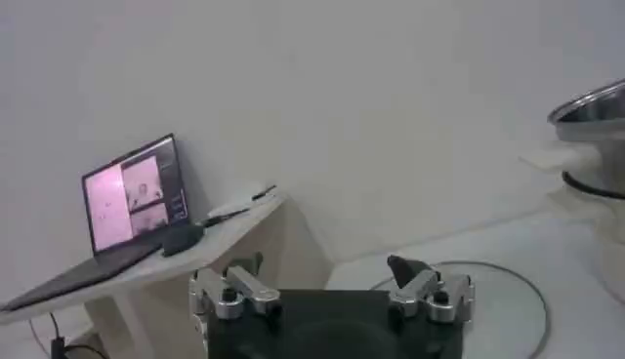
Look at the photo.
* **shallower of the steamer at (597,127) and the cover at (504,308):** steamer
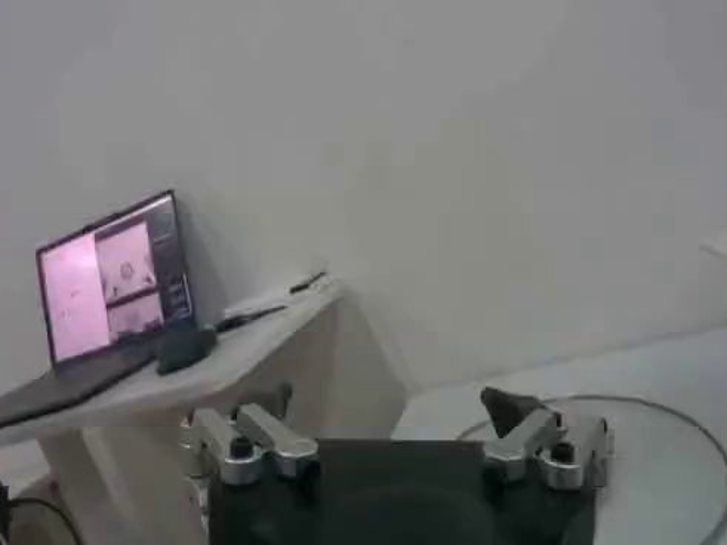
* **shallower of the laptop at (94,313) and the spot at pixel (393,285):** spot at pixel (393,285)
